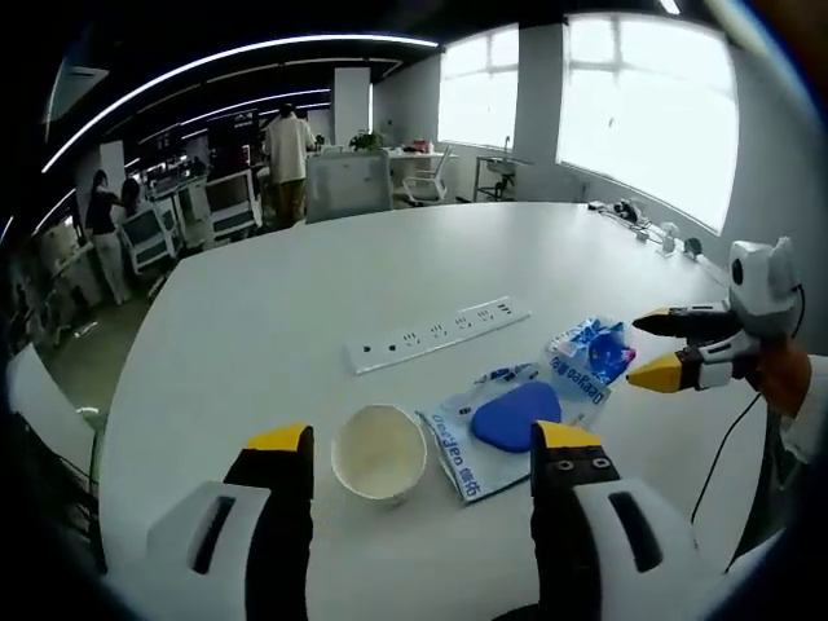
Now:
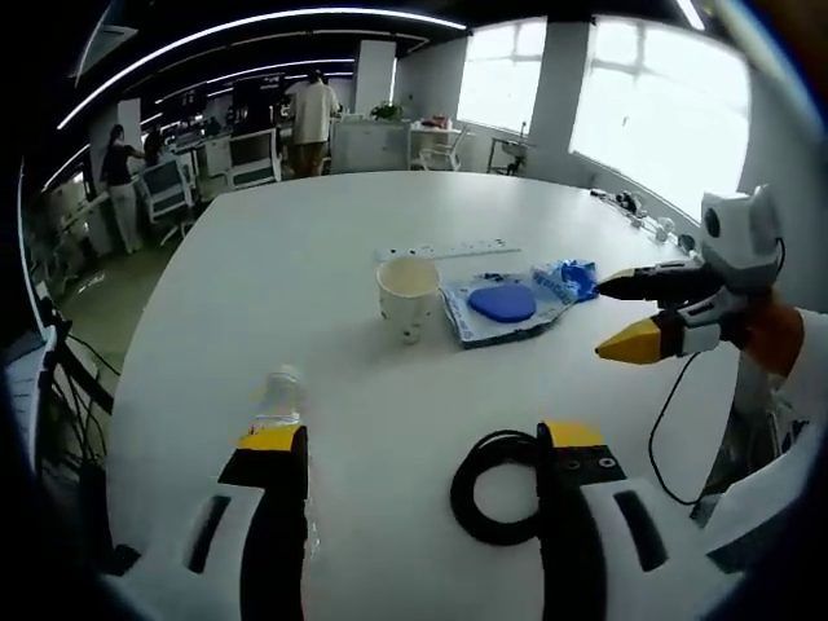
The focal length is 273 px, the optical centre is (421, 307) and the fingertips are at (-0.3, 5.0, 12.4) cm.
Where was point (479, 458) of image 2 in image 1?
out of view
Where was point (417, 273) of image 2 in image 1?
[393, 428]
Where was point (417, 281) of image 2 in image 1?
[394, 440]
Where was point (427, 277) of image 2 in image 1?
[406, 436]
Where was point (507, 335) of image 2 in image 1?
[525, 476]
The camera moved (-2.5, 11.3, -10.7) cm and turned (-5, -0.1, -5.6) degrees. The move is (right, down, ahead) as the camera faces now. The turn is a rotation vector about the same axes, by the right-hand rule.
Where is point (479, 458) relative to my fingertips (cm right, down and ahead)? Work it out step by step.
Match in image 1: out of view, so can't triangulate
Depth by eye ~ 21.1 cm
Right of the camera ~ 5.1 cm
Down from the camera ~ 13.3 cm
Offset = (right, down, depth) - fingertips = (5.1, 13.3, 21.1) - (-0.3, 5.0, 12.4) = (5.4, 8.3, 8.7) cm
Between the fingers? no
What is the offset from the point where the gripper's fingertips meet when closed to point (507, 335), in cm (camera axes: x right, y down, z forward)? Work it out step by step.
Match in image 1: (525, 476)
Lens distortion: too large to triangulate
Depth by eye ~ 33.1 cm
Right of the camera ~ 10.8 cm
Down from the camera ~ 3.5 cm
Offset = (right, down, depth) - fingertips = (10.8, 3.5, 33.1) - (-0.3, 5.0, 12.4) = (11.1, -1.5, 20.7) cm
Between the fingers? no
